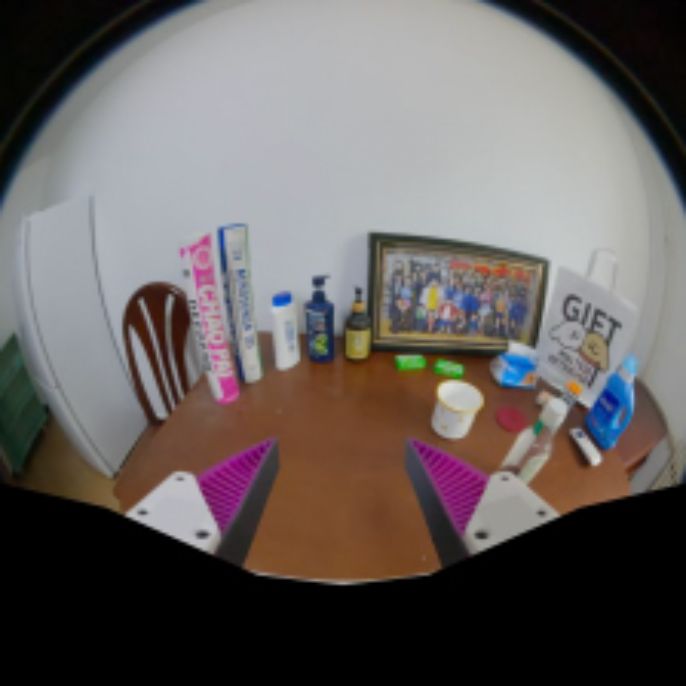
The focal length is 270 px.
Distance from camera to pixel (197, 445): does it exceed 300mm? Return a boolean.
True
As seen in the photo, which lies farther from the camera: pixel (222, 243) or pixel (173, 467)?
Pixel (222, 243).
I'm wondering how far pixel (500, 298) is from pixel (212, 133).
1077mm.
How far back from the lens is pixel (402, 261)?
718mm.
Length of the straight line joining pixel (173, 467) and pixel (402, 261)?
758mm.
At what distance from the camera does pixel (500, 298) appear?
724mm.
